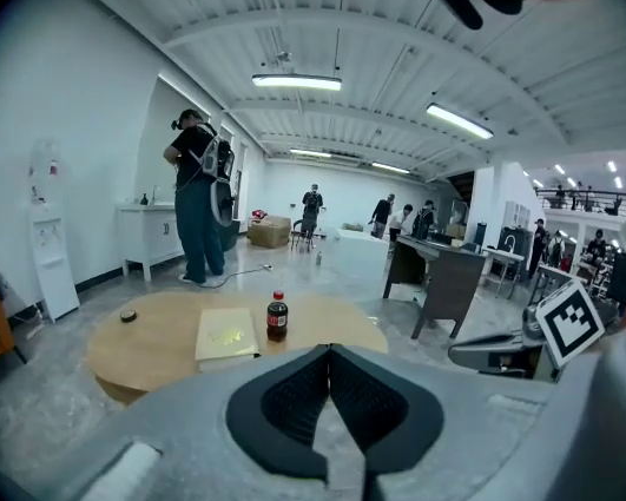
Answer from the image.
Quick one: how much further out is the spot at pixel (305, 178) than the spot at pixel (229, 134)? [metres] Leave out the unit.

1.68

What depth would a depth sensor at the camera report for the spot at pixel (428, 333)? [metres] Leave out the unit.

1.28

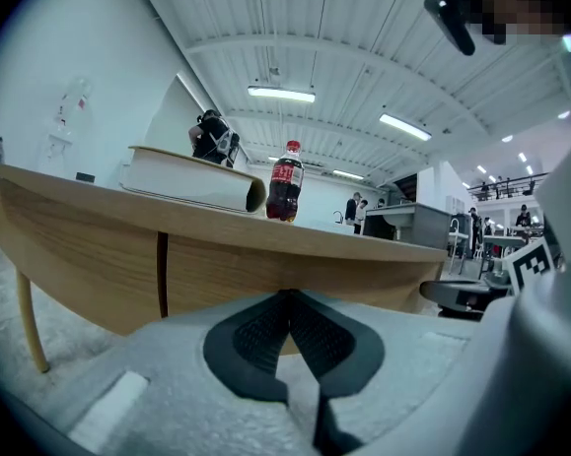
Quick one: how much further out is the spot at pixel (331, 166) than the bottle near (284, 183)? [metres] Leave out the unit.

4.87

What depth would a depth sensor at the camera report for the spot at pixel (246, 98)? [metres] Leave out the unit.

2.59

